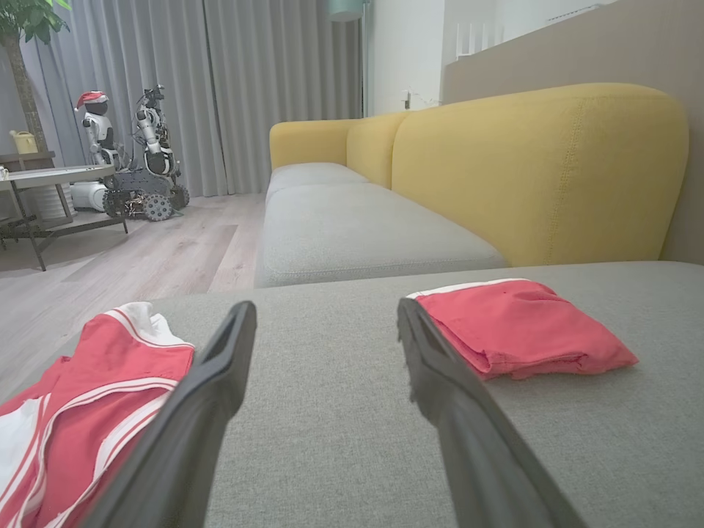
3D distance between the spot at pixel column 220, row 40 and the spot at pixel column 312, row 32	0.86 m.
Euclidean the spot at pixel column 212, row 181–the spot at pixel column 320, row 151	1.40 m.
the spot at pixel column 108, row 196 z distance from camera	2.69 m.
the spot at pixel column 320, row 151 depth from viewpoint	2.92 m.
